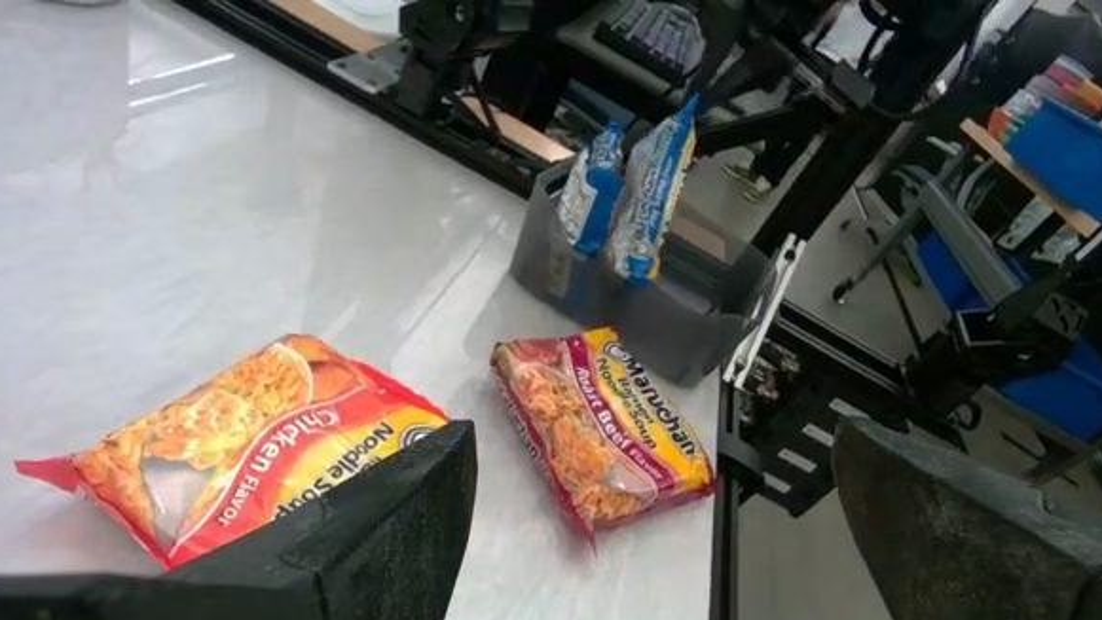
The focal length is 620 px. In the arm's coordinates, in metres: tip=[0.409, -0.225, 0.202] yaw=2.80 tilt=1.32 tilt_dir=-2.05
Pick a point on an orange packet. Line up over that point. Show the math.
Orange packet: pixel (238, 446)
Where the gripper would land: below the picture
Gap right in the picture ≈ -0.090 m
Gap up in the picture ≈ 0.102 m
Picture right, in the arm's axes = (cos(yaw), sin(yaw)) = (cos(2.80), sin(2.80)) = (-0.942, 0.335)
Picture up, in the arm's axes = (-sin(yaw), cos(yaw)) = (-0.335, -0.942)
Move = gap right × picture right + gap up × picture up = -0.090 × (-0.942, 0.335) + 0.102 × (-0.335, -0.942) = (0.051, -0.126) m
New position = tip + move = (0.409, -0.225) + (0.051, -0.126) = (0.460, -0.351) m
Distance to move = √(0.051² + (-0.126)²) = 0.136 m
Lined up to begin with (within 0.02 m)? 0.136 ≥ 0.02, so no
